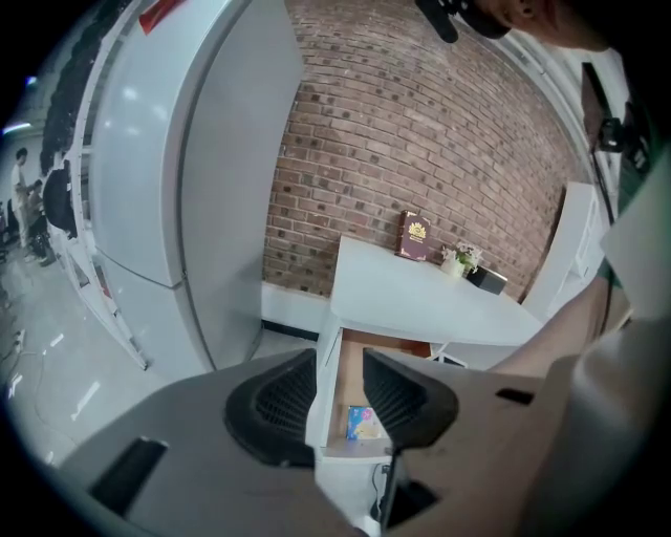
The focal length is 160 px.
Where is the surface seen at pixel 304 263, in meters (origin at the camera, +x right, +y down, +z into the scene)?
(-0.181, -0.022, 0.870)

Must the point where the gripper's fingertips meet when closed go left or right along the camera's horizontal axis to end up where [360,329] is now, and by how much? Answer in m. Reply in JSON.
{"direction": "right", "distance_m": 0.033}

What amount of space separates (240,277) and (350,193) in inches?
24.46

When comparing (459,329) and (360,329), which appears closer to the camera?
(360,329)

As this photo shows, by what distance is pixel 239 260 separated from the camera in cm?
54.6

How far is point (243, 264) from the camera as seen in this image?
587 millimetres

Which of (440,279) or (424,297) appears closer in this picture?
(424,297)

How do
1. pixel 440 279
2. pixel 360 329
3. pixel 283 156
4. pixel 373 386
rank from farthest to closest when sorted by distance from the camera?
pixel 283 156 → pixel 440 279 → pixel 360 329 → pixel 373 386

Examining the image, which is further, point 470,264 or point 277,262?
point 277,262

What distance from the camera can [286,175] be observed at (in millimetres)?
686

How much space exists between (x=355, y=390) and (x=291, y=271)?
688mm

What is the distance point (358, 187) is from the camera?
2.314 feet

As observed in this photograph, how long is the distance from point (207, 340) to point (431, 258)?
1101 millimetres

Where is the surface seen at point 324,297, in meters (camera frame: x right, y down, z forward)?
(-0.076, 0.182, 0.952)

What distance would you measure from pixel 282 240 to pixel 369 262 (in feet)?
1.684

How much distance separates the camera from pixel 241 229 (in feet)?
1.658

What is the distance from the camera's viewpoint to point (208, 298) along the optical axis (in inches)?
15.29

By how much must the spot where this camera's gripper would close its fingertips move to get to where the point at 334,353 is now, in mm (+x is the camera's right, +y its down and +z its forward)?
(-13, 153, 240)

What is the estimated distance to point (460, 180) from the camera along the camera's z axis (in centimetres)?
65.5

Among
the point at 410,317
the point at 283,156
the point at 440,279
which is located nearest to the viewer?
the point at 410,317

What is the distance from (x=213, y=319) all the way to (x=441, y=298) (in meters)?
0.737

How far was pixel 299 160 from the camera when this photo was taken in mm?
658

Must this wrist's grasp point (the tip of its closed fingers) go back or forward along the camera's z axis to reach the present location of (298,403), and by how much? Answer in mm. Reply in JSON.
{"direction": "back", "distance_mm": 37}

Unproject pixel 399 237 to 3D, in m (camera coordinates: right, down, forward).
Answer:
(0.298, -0.143, 0.709)

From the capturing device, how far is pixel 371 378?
8.8 cm

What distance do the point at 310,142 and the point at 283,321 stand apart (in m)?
1.049

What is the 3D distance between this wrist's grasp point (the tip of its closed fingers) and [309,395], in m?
0.047
